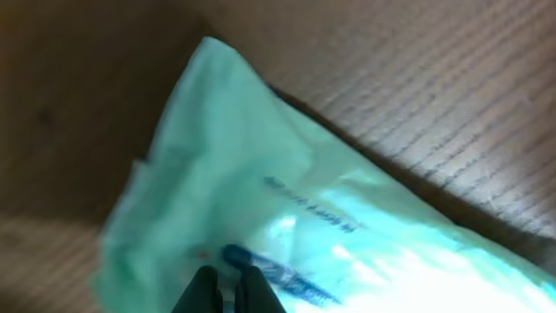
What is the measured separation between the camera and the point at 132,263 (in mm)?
111

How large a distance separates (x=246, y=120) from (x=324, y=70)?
2.5 cm

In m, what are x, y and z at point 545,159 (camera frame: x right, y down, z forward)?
(0.068, 0.000, 0.121)

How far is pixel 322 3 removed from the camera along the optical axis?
10.7 centimetres

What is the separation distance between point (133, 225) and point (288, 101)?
0.051 m

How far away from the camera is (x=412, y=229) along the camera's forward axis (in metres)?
0.110

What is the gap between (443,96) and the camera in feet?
0.377

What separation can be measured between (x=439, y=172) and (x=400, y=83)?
0.026 m

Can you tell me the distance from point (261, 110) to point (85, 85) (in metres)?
0.047

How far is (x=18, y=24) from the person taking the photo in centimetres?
10.3

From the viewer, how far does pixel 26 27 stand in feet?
0.338

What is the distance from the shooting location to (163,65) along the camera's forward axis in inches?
4.26

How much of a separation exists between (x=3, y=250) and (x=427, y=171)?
0.396 ft

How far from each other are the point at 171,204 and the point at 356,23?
6.4cm

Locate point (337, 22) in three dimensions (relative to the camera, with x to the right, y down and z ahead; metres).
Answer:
(0.014, -0.033, 0.108)

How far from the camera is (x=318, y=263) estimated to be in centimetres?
10.9

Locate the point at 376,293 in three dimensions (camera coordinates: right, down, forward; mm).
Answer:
(24, 34, 113)

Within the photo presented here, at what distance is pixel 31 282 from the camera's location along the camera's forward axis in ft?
0.399
